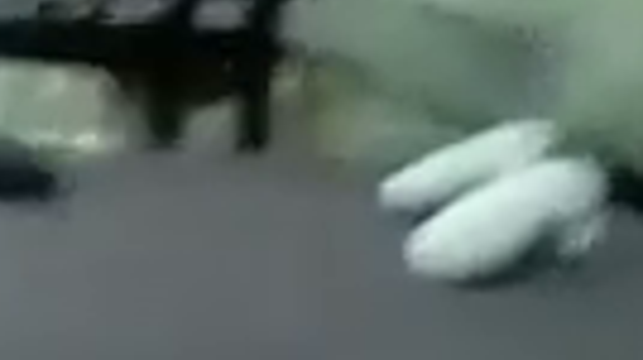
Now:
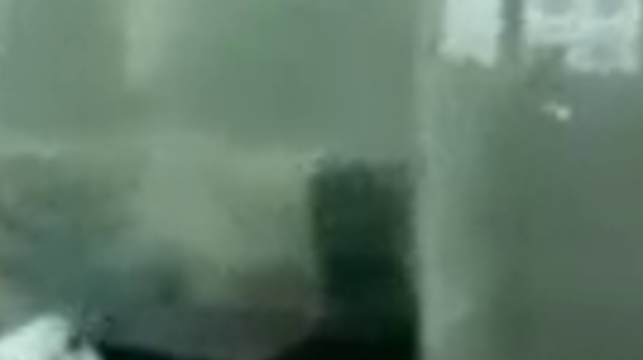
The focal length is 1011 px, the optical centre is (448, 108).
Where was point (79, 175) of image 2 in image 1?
[539, 22]
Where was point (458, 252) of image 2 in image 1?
out of view
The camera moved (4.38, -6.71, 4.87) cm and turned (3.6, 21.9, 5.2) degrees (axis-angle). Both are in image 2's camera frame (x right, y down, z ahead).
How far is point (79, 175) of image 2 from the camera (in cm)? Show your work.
Match in image 1: (539, 22)
Lens distortion: too large to triangulate
Estimated depth ≈ 97.5 cm
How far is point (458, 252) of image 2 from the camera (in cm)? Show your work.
Match in image 1: out of view, so can't triangulate
Estimated depth ≈ 65.7 cm
